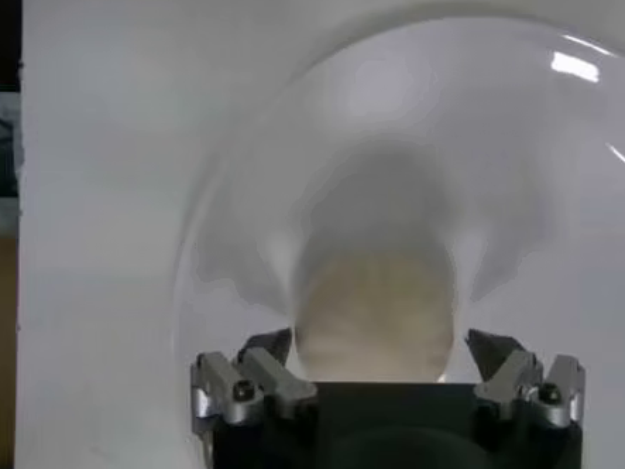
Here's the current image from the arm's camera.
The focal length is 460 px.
At what distance from the camera does the spot at <98, 249> appear (mm)?

260 mm

Does the spot at <45, 154> fall at a range of less than 110 mm from the camera?

nope

Measure the straight-line distance from the spot at <45, 154> to the spot at <79, 228>. (Unit: mm)

44 mm

Camera distance of the spot at <536, 126> (mm)?

243 mm

